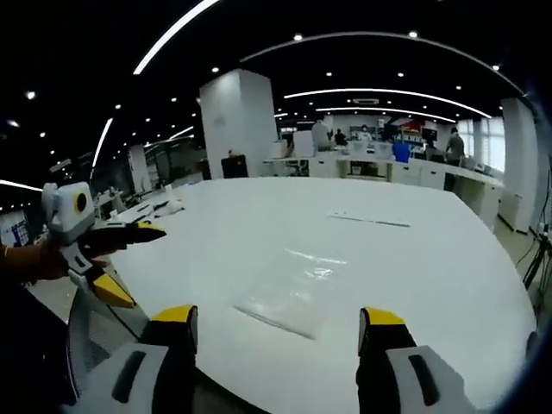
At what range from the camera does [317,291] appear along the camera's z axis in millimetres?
324

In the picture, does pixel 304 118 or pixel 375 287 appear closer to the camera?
pixel 375 287

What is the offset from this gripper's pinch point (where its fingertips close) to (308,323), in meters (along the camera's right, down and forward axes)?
(0.040, 0.113, 0.133)

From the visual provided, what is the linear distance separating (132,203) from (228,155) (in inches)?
129.32

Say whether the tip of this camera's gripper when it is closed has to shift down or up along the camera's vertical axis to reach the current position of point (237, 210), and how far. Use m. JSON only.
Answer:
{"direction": "up", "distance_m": 0.095}

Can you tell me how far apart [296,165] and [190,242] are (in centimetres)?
386.3

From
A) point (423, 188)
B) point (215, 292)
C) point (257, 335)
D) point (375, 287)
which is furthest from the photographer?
point (423, 188)

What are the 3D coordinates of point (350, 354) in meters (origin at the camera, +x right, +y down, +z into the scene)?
(0.105, 0.192, 0.193)

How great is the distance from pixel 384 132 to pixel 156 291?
6.80 metres

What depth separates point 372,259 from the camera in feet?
1.26

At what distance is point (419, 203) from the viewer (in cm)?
65.4

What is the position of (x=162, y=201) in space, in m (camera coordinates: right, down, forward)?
(-0.843, -0.138, 1.147)

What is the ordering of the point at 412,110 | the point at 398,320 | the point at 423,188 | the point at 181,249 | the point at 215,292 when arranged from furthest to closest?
the point at 412,110, the point at 423,188, the point at 181,249, the point at 215,292, the point at 398,320

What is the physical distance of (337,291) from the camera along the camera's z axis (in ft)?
1.04

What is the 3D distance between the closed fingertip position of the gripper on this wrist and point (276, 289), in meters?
0.23

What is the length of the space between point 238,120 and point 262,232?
2.42 meters

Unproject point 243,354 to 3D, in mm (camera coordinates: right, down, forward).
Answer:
(-50, 201, 214)

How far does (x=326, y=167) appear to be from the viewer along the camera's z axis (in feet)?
7.57

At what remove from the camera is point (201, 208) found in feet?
2.86

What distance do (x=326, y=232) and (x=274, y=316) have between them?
0.31 metres

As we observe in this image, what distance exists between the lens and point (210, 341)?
0.765ft

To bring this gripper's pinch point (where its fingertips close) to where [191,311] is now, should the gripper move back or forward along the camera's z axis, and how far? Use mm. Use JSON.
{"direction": "back", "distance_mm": 41}

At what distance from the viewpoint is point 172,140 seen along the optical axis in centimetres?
491.7

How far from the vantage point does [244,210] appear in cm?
77.5

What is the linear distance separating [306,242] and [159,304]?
400 millimetres

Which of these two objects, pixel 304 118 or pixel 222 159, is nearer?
pixel 222 159

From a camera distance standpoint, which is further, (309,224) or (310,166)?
(310,166)
